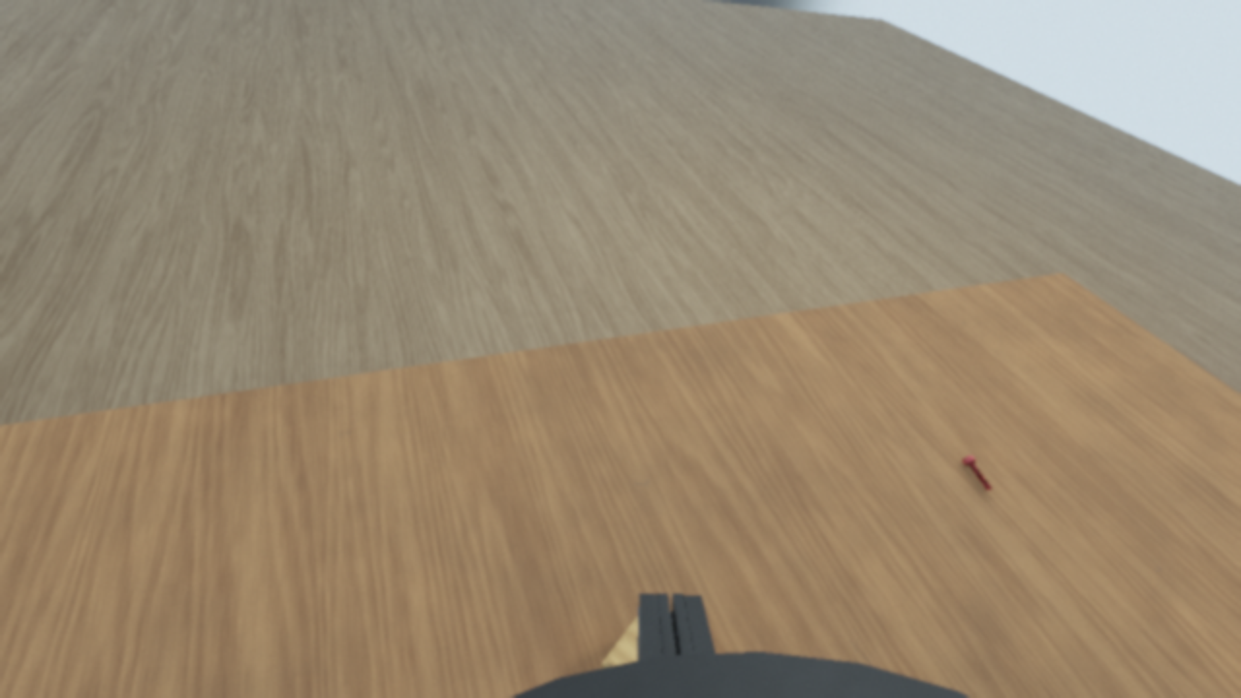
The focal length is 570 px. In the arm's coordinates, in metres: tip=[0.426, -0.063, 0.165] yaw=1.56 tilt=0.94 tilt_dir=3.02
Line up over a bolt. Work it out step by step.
Bolt: pixel (978, 474)
Where the gripper would land, going straight down: below the image
Error right in the image ≈ 0.178 m
Error up in the image ≈ 0.122 m
Image right, in the arm's axes = (cos(yaw), sin(yaw)) = (cos(1.56), sin(1.56)) = (0.011, 1.000)
Image up, in the arm's axes = (-sin(yaw), cos(yaw)) = (-1.000, 0.011)
Move = error right · image right + error up · image up = 0.178 · (0.011, 1.000) + 0.122 · (-1.000, 0.011) = (-0.120, 0.179) m
New position = tip + move = (0.426, -0.063) + (-0.120, 0.179) = (0.306, 0.116) m
Length of the move = √((-0.120)² + 0.179²) = 0.216 m
Lined up to begin with (within 0.02 m)? 0.216 ≥ 0.02, so no
